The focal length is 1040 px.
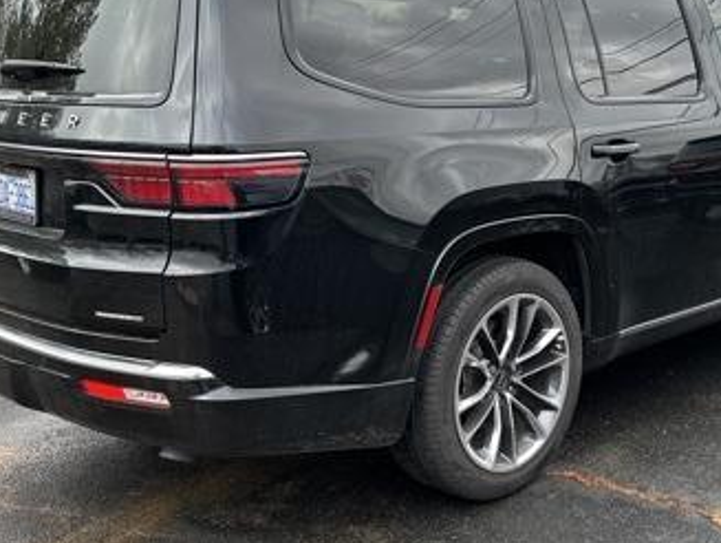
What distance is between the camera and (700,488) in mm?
3624

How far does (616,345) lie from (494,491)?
80 cm

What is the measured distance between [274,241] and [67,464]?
5.46 feet

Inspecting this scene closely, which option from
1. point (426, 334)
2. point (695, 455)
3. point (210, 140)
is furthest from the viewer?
point (695, 455)

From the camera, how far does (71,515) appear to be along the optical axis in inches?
142

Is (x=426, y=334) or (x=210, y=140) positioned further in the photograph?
(x=426, y=334)

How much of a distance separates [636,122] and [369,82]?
1.25m

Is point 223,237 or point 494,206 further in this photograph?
point 494,206

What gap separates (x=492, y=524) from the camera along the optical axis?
11.3 ft

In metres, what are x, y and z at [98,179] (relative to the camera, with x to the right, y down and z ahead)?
(-0.71, -0.25, 2.92)

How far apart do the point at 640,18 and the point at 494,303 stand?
1.46 meters

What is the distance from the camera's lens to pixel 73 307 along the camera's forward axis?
9.92 feet

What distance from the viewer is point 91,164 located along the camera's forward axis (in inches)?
115

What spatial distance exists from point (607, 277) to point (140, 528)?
184 cm

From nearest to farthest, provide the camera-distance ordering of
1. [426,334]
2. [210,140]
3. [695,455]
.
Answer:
[210,140]
[426,334]
[695,455]

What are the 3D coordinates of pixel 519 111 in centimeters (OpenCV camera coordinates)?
(53, -53, 345)

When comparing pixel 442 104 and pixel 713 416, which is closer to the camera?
pixel 442 104

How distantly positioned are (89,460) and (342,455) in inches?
37.6

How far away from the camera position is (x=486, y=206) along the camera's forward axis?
3.28 metres

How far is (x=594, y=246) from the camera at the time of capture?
146 inches

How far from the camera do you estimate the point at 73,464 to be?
158 inches

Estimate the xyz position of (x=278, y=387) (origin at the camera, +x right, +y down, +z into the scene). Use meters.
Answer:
(-0.23, 0.33, 2.96)

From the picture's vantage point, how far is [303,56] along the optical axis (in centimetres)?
296
